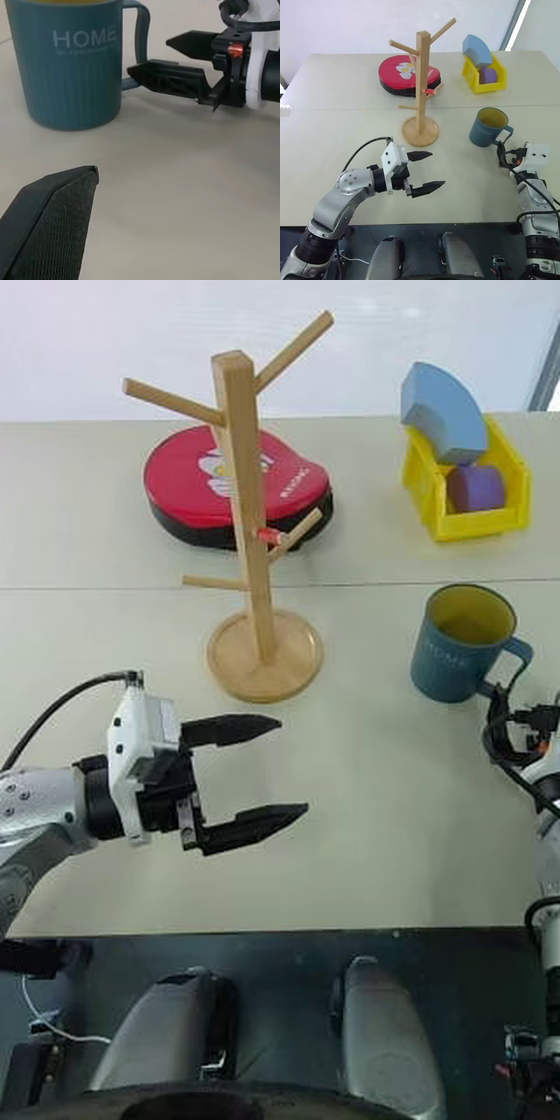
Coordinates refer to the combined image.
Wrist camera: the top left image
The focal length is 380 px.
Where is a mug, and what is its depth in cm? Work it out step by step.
Location: (71, 47)
Opposite edges: (15, 53), (122, 53)
Size in the image = 122 - 15 = 107 px
Actual size ≈ 7.6 cm
Distance = focal length · actual size / size in the image = 380 · 7.6 / 107 = 27.0 cm
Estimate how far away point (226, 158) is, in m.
0.30
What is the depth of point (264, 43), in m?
0.30
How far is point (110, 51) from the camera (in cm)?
27.9
